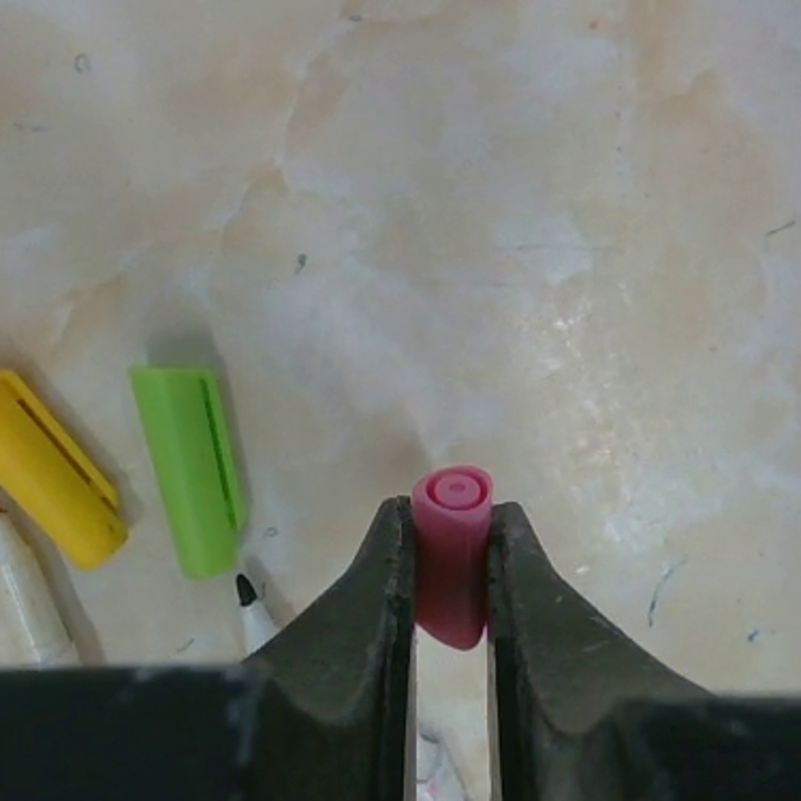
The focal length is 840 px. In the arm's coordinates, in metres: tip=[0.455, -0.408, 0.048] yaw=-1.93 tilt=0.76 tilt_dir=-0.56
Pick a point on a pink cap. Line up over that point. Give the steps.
Pink cap: pixel (453, 507)
Going straight down, the gripper lands at: (460, 525)
Gap right in the image: about -0.004 m
Gap up in the image: about 0.009 m
Image right, in the arm's axes = (cos(yaw), sin(yaw)) = (cos(-1.93), sin(-1.93)) = (-0.352, -0.936)
Image up, in the arm's axes = (-sin(yaw), cos(yaw)) = (0.936, -0.352)
Move = gap right * image right + gap up * image up = -0.004 * (-0.352, -0.936) + 0.009 * (0.936, -0.352) = (0.010, 0.001) m
New position = tip + move = (0.455, -0.408) + (0.010, 0.001) = (0.465, -0.407) m
Distance to move = sqrt(0.010^2 + 0.001^2) = 0.010 m
Lined up to begin with (within 0.02 m)? 0.010 < 0.02, so yes
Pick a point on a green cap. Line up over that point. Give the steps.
Green cap: pixel (191, 468)
Going straight down, the gripper lands at: (460, 525)
Gap right in the image: about -0.048 m
Gap up in the image: about 0.009 m
Image right, in the arm's axes = (cos(yaw), sin(yaw)) = (cos(-1.93), sin(-1.93)) = (-0.352, -0.936)
Image up, in the arm's axes = (-sin(yaw), cos(yaw)) = (0.936, -0.352)
Move = gap right * image right + gap up * image up = -0.048 * (-0.352, -0.936) + 0.009 * (0.936, -0.352) = (0.025, 0.042) m
New position = tip + move = (0.455, -0.408) + (0.025, 0.042) = (0.480, -0.366) m
Distance to move = sqrt(0.025^2 + 0.042^2) = 0.049 m
Lined up to begin with (within 0.02 m)? 0.049 >= 0.02, so no
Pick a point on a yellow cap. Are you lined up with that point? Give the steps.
Yellow cap: pixel (28, 464)
Going straight down, the gripper lands at: (460, 525)
Gap right in the image: about -0.076 m
Gap up in the image: about 0.011 m
Image right, in the arm's axes = (cos(yaw), sin(yaw)) = (cos(-1.93), sin(-1.93)) = (-0.352, -0.936)
Image up, in the arm's axes = (-sin(yaw), cos(yaw)) = (0.936, -0.352)
Move = gap right * image right + gap up * image up = -0.076 * (-0.352, -0.936) + 0.011 * (0.936, -0.352) = (0.037, 0.067) m
New position = tip + move = (0.455, -0.408) + (0.037, 0.067) = (0.492, -0.341) m
Distance to move = sqrt(0.037^2 + 0.067^2) = 0.077 m
Lined up (within 0.02 m)? 0.077 >= 0.02, so no
